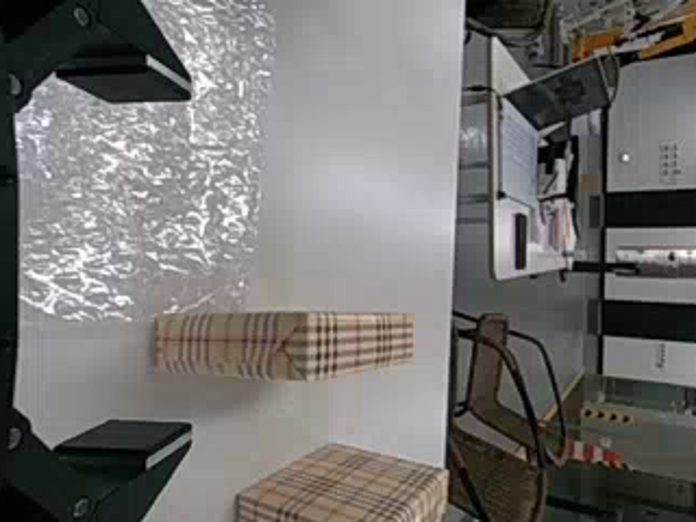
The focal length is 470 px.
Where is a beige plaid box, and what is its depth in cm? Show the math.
Location: (346, 483)
Edges: (257, 482), (446, 482)
Apparent size = 446 - 257 = 189 px
Real size ~ 13.1 cm
Depth = focal length * real size / apparent size = 470 * 13.1 / 189 = 32.6 cm
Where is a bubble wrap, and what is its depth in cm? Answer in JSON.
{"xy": [140, 172], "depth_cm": 25.0}
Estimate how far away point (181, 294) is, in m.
0.272
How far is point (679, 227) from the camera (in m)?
8.984
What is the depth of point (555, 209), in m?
1.596
